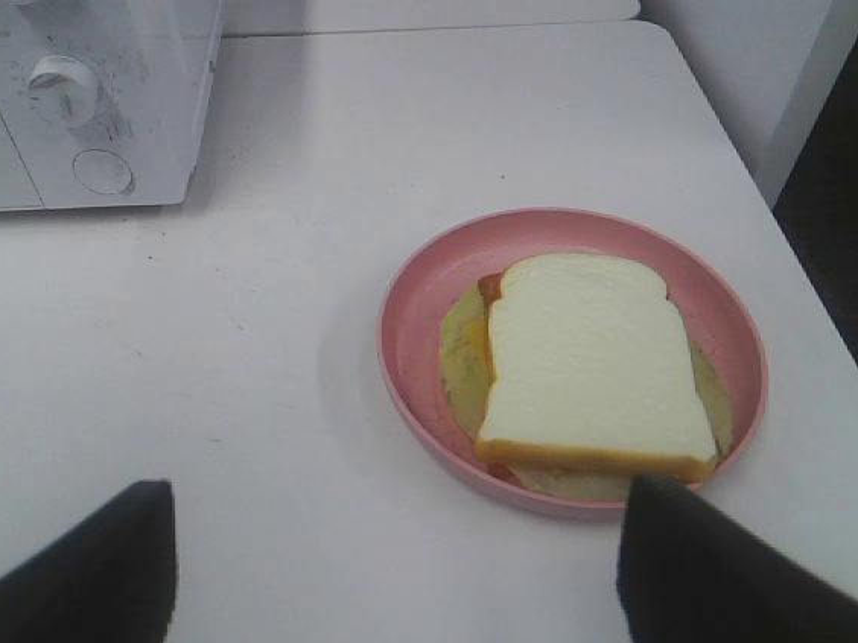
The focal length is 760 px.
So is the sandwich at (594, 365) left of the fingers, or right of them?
Right.
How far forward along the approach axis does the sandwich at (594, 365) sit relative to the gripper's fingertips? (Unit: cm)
24.5 cm.
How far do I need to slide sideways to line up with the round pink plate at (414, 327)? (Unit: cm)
Right by 1.6 cm.
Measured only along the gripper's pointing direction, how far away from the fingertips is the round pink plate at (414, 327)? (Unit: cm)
32.2 cm.
